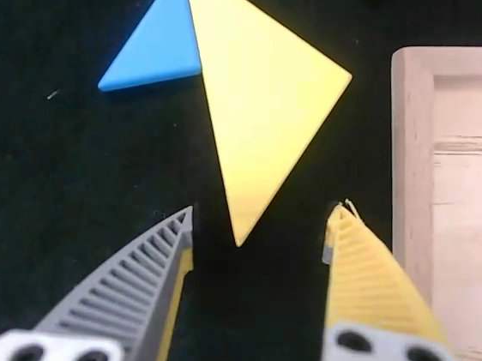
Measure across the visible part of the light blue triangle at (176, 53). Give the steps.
True size ≈ 2.5 cm
Endpoints: (137, 26), (200, 69)
Size in pixels = √((200 - 137)² + (69 - 26)²) = 76 px
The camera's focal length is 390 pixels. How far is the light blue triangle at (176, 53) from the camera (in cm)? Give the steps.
Depth = focal length × true size / size in pixels = 390 × 2.5 / 76 = 12.8 cm
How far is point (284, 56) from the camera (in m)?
0.132
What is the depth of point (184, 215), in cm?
12.1
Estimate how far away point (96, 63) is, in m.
0.131
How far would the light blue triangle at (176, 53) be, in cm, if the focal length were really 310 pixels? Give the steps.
Depth = focal length × true size / size in pixels = 310 × 2.5 / 76 = 10.2 cm
